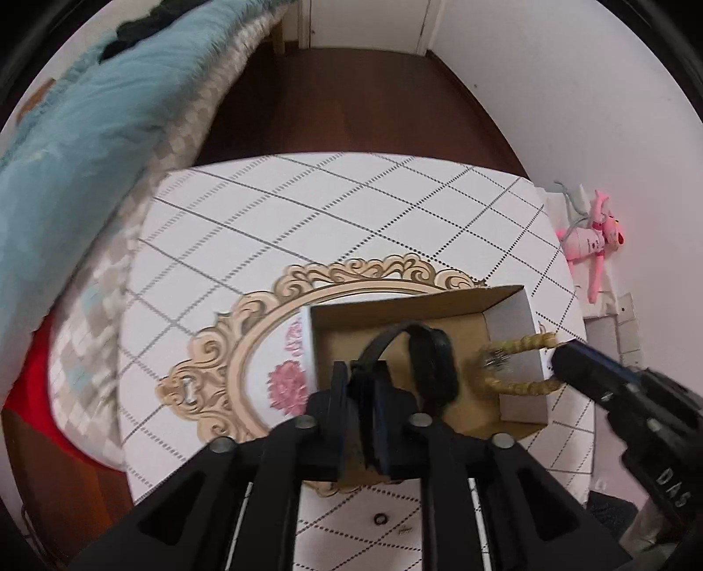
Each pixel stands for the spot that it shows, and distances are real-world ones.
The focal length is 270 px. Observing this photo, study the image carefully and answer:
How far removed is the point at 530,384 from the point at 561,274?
8.62 inches

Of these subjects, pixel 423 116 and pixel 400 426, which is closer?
pixel 400 426

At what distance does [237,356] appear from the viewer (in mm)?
219

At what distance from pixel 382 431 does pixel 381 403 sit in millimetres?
14

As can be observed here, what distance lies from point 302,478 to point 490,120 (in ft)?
4.932

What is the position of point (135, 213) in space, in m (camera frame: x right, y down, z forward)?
(-0.282, -0.110, 0.252)

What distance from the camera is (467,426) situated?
0.216 metres

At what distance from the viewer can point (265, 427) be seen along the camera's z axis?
20.2cm

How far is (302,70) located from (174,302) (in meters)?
1.590

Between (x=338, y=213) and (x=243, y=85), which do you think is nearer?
(x=338, y=213)

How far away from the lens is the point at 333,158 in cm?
30.1

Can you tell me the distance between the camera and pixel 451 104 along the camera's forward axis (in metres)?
1.127

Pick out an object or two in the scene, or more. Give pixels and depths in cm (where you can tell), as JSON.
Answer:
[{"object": "table", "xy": [352, 211], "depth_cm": 27.7}, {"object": "black watch", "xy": [429, 365]}, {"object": "open cardboard box", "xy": [422, 316]}]

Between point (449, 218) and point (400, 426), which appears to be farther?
point (449, 218)

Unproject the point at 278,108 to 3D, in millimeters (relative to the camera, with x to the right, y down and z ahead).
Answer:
(-342, -864, 970)

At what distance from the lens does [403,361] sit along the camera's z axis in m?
0.231

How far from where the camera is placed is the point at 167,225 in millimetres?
252

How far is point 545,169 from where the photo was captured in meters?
0.755
